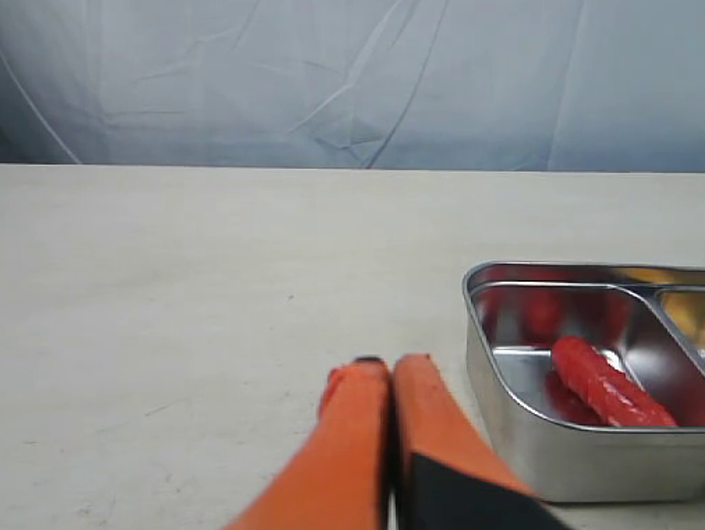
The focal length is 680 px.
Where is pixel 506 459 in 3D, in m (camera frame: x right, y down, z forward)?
(0.080, 0.101, 0.362)

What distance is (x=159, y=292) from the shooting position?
1.621 ft

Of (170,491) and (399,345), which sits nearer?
(170,491)

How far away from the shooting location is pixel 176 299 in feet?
1.603

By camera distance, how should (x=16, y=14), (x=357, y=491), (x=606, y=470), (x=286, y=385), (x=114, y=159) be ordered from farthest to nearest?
(x=114, y=159)
(x=16, y=14)
(x=286, y=385)
(x=606, y=470)
(x=357, y=491)

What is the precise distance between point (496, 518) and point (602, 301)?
405mm

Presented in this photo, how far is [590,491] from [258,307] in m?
0.245

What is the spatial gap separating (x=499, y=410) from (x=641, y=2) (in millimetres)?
560

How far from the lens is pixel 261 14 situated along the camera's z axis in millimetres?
675

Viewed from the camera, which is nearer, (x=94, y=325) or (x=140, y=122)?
(x=94, y=325)

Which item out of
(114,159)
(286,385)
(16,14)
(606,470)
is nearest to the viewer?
(606,470)

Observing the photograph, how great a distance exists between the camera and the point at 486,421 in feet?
1.272

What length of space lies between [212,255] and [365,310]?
0.135 m

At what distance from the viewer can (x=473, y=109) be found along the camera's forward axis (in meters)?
0.763

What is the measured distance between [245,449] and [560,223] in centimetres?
39.3

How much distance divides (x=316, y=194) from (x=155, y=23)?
0.229 m

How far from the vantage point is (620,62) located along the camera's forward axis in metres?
0.752

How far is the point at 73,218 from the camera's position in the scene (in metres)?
0.578

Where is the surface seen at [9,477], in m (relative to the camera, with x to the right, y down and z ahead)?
(-0.166, 0.102, 0.351)

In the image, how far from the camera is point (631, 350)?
44.3 centimetres

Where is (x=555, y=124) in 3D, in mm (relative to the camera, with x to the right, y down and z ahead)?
(237, -164, 786)

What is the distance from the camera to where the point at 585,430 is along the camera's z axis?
12.43 inches

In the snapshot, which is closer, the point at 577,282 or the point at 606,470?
the point at 606,470
